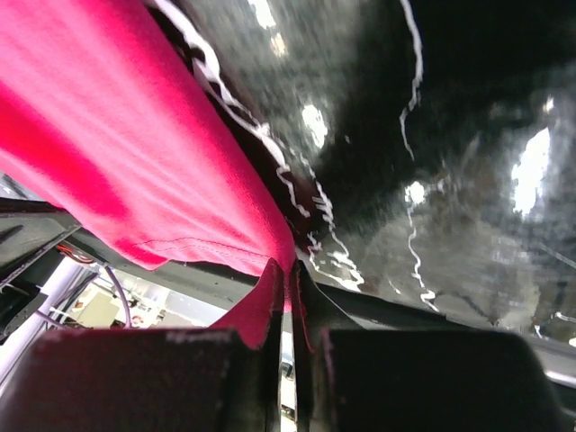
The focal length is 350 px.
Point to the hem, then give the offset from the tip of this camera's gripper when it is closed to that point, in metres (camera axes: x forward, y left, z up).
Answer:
(211, 247), offset (0.018, 0.036, 0.006)

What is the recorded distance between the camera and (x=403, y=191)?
0.087 metres

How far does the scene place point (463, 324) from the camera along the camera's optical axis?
0.148 meters

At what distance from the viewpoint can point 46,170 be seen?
0.486ft

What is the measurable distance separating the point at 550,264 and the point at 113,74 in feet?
0.379

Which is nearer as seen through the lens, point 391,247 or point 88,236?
point 391,247

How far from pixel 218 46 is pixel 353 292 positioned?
133 mm

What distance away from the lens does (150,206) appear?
0.515ft

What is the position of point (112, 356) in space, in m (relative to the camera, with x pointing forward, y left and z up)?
(0.033, 0.017, -0.013)

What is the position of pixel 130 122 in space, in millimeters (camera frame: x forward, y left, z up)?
(99, 46, 27)

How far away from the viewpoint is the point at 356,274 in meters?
0.149

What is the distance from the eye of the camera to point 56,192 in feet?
0.519

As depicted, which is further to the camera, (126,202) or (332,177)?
(126,202)

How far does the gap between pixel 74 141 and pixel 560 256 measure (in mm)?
159

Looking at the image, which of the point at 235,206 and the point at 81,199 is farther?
the point at 81,199

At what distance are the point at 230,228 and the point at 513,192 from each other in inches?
3.65

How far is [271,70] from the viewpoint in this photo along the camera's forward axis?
0.071m

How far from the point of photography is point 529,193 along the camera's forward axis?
71mm
